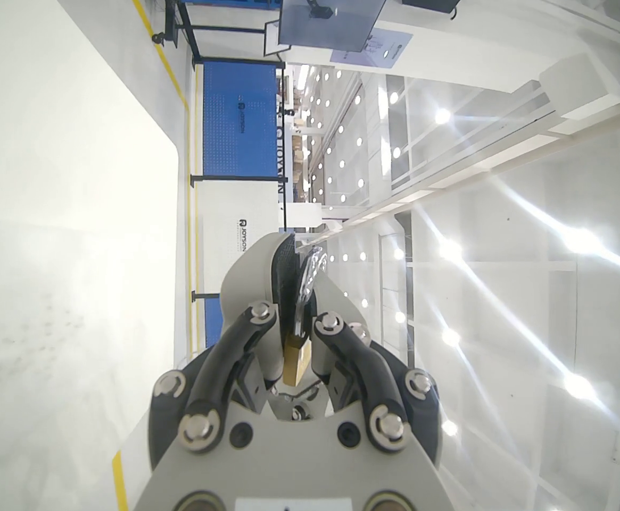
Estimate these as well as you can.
The camera's distance to point (284, 82) is greater than its distance to point (133, 371) by 2.7 metres.
Looking through the camera, point (435, 43) is about 2.9 metres away.
The range from the camera to point (249, 0) is 2.3 metres.
In camera coordinates, point (511, 384) has a depth of 5.4 metres.
